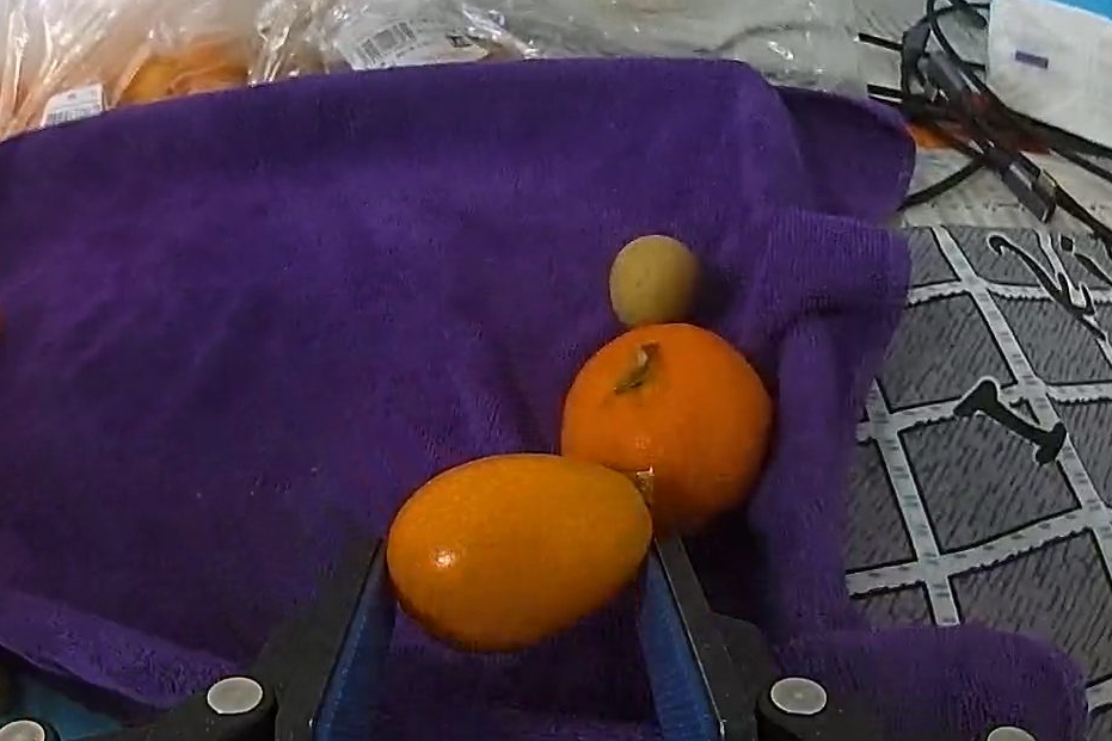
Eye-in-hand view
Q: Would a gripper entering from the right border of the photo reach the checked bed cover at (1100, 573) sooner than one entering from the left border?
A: Yes
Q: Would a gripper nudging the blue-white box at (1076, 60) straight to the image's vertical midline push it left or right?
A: Left
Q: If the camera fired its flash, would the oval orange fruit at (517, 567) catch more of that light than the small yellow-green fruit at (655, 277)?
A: Yes
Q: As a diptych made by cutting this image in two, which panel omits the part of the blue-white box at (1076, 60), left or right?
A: Left
